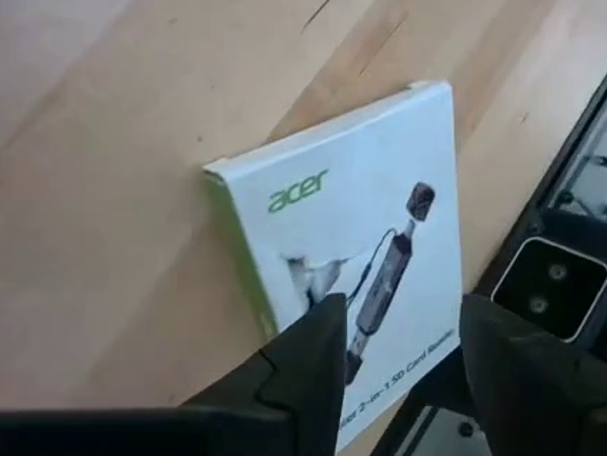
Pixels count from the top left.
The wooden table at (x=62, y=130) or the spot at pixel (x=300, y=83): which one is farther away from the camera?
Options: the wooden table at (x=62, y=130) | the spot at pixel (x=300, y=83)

the spot at pixel (x=300, y=83)

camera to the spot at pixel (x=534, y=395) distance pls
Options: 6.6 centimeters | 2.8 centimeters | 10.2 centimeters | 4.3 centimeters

6.6 centimeters

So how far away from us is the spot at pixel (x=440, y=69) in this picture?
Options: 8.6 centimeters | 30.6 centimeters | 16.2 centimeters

16.2 centimeters

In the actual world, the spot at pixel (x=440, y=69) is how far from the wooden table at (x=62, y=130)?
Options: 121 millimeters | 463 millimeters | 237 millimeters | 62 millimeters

121 millimeters

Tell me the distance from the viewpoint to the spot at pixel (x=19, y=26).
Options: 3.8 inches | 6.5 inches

3.8 inches

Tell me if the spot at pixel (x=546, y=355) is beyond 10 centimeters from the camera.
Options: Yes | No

No

